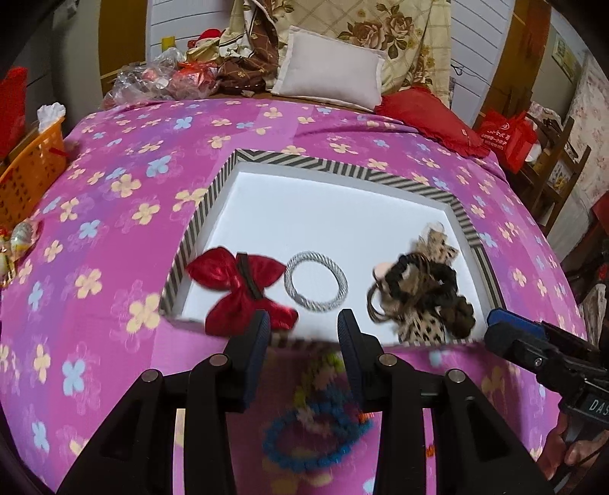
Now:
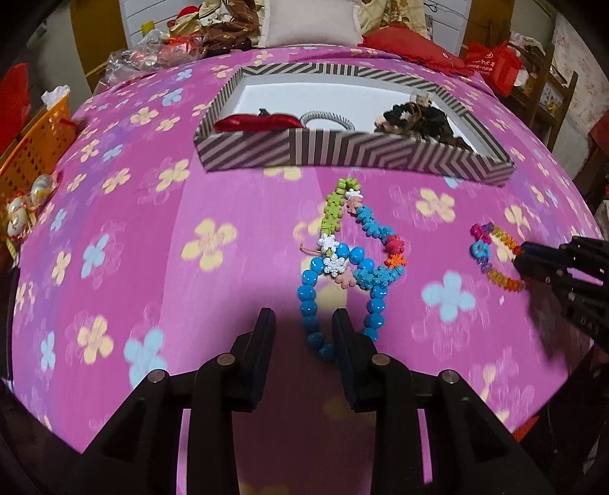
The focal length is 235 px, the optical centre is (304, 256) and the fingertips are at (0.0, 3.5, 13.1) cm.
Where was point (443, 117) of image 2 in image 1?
[453, 278]
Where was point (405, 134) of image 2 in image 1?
[402, 314]
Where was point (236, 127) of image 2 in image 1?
[210, 284]
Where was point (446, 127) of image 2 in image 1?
[452, 290]
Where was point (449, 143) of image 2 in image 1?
[447, 318]
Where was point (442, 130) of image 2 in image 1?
[446, 297]
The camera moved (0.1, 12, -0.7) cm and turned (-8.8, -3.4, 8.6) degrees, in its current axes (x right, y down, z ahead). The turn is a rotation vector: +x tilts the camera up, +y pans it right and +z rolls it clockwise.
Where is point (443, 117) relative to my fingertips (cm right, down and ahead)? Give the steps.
Match in image 1: (453, 278)
Lens distortion: too large to triangulate
Estimated depth ≈ 18.9 cm
Right of the camera ≈ 15.2 cm
Down from the camera ≈ -15.1 cm
From the fingertips = (right, down, depth) − fingertips = (15.2, -15.1, 18.9) − (0.0, 3.5, 13.1) = (15.2, -18.6, 5.8) cm
Would the fingertips close on that exact spot? no
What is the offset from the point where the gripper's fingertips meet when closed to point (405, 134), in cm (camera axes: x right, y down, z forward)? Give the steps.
Match in image 1: (402, 314)
Lens distortion: too large to triangulate
Estimated depth ≈ 18.3 cm
Right of the camera ≈ 9.4 cm
Down from the camera ≈ -11.4 cm
From the fingertips = (right, down, depth) − fingertips = (9.4, -11.4, 18.3) − (0.0, 3.5, 13.1) = (9.4, -14.9, 5.2) cm
Would the fingertips close on that exact spot? no
